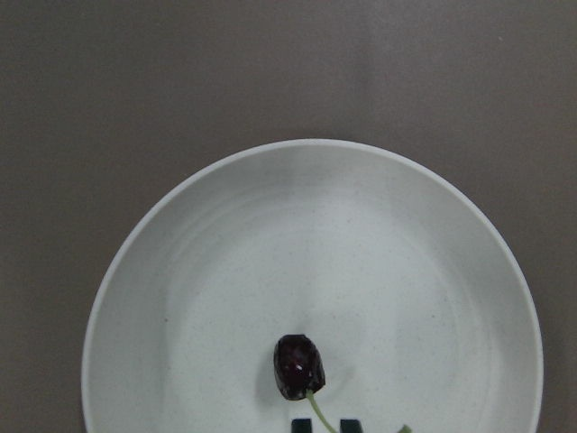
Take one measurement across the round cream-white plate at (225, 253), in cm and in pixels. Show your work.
Physical size ≈ 19.8 cm
Edge pixels: (100, 286), (526, 286)
Size in the image = 526 - 100 = 426 px
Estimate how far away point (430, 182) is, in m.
0.200
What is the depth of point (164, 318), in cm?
21.4
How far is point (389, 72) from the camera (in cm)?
23.4
